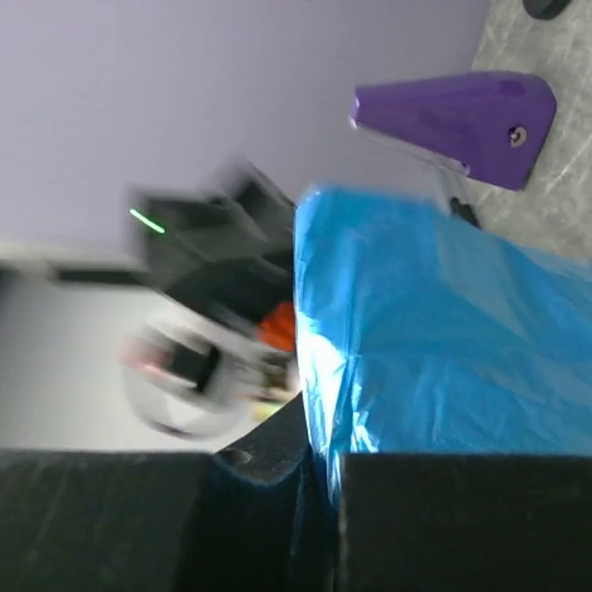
### how long is the thing, the purple wedge
Answer in cm.
19.9

### Say the depth of the purple wedge. Answer in cm.
50.5

